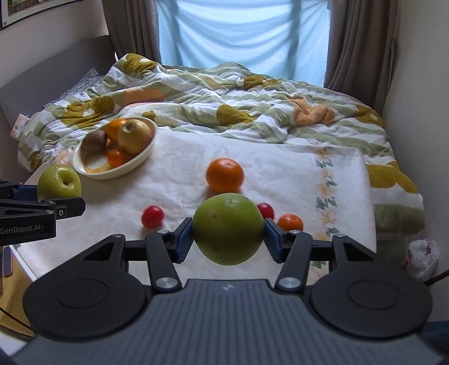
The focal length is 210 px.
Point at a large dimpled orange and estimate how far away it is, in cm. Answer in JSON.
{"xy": [224, 175], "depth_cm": 29.9}
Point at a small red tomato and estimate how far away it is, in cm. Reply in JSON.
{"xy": [152, 215], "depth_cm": 26.9}
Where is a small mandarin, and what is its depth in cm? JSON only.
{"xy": [290, 222], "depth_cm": 24.8}
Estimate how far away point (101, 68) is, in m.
1.292
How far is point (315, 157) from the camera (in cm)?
38.3
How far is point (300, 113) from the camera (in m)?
0.809
